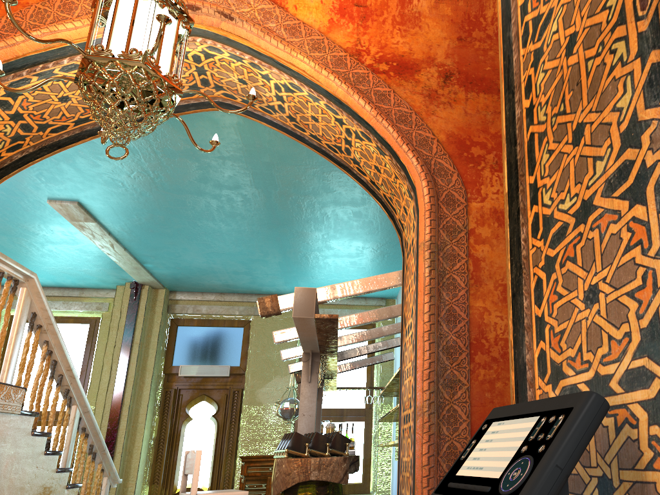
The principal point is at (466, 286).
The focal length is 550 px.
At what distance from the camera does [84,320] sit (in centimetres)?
1056

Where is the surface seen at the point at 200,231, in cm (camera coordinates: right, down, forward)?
(-384, -82, 803)

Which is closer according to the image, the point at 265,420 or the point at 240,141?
the point at 240,141

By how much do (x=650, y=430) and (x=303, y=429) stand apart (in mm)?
5404

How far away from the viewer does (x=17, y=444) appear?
542 centimetres

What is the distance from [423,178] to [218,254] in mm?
6200

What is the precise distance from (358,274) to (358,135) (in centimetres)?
584

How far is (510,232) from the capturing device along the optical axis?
1775 mm

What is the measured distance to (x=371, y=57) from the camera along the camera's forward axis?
433 centimetres

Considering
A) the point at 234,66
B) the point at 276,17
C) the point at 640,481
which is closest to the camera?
the point at 640,481

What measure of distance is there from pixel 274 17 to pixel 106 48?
1.71m

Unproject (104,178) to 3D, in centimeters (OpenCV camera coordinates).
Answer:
(-425, -127, 647)

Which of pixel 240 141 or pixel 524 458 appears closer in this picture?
pixel 524 458

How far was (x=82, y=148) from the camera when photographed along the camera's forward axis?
583 cm

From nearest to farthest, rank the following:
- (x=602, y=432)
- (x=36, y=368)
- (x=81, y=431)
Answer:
(x=602, y=432)
(x=81, y=431)
(x=36, y=368)

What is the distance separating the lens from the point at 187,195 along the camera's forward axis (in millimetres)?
6936

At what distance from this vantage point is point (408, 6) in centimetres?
435

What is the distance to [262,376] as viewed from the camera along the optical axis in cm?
1084

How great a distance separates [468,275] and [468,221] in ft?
1.40

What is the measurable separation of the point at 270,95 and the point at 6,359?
3661mm

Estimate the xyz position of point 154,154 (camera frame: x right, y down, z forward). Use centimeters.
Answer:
(-338, -144, 598)

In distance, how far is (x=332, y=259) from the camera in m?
9.34

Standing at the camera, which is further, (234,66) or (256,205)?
(256,205)
